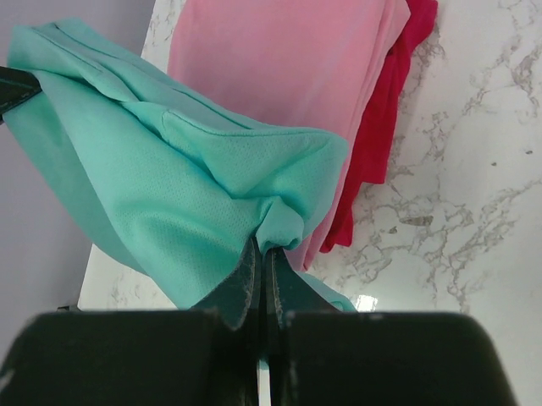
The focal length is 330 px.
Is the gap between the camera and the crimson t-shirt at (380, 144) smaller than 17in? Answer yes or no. yes
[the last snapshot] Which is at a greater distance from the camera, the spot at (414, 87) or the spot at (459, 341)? spot at (414, 87)
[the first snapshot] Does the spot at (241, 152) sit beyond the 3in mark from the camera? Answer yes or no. yes
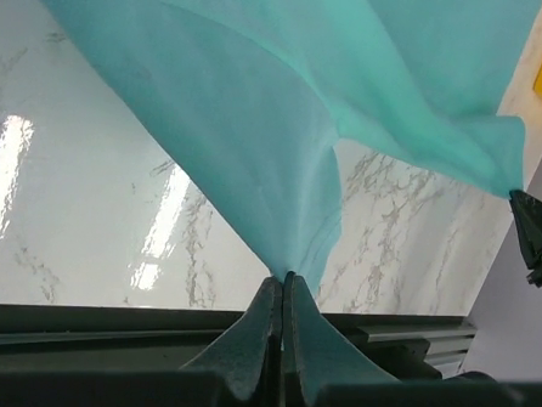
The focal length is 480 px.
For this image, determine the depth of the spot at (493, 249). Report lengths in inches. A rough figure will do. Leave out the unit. 29
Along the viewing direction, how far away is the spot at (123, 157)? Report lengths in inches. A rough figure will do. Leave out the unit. 11
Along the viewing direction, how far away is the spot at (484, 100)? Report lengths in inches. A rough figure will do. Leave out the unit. 21
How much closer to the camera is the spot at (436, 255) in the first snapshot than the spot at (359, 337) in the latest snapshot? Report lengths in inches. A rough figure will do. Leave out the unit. 10
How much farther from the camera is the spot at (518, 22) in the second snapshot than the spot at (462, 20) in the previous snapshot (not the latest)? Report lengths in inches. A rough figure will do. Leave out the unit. 10
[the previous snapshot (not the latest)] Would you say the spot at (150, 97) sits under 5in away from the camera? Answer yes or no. no
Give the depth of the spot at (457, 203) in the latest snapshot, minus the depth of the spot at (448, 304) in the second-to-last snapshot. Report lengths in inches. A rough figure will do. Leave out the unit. 13
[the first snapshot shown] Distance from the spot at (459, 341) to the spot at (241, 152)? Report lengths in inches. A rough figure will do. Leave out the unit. 5
